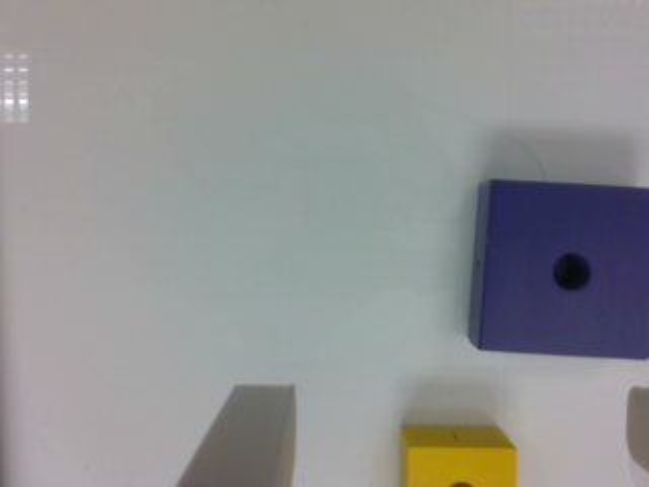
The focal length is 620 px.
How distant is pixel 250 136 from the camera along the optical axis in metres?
0.304

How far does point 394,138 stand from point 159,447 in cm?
19.2

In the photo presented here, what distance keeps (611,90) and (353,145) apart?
12.6cm

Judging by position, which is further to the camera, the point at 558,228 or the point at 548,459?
the point at 548,459

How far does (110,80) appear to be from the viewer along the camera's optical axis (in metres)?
0.303

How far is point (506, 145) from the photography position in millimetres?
304

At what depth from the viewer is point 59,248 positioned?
30.7 cm

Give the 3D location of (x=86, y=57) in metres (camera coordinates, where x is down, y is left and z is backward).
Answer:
(-0.089, 0.115, -0.302)

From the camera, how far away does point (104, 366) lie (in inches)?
12.21

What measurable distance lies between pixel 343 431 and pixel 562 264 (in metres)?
0.132

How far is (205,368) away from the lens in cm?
31.0

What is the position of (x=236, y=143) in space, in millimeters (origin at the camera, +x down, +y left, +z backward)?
(-49, 44, -304)

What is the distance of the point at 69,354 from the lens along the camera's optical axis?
31.0cm

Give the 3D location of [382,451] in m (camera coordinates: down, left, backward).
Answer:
(0.104, -0.028, -0.312)

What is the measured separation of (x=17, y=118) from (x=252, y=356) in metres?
0.162

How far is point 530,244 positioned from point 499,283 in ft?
0.071

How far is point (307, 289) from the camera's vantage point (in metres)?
0.308

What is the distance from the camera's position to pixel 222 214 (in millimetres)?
306

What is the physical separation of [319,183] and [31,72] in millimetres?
149
